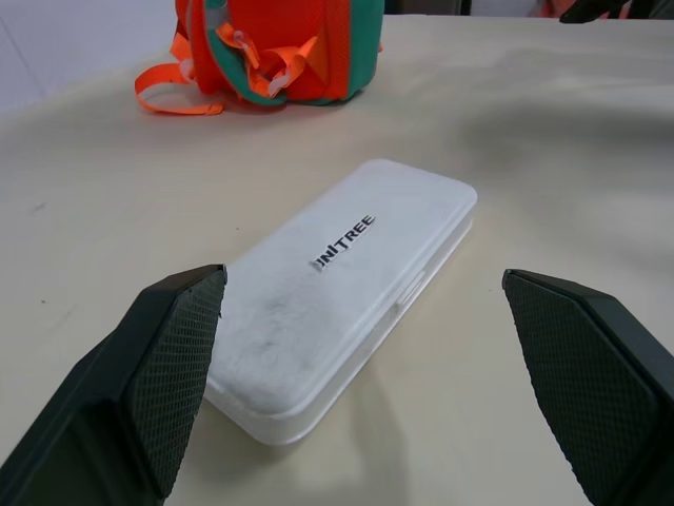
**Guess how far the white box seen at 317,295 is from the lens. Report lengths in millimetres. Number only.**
176

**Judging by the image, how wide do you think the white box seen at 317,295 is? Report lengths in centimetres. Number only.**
7.5

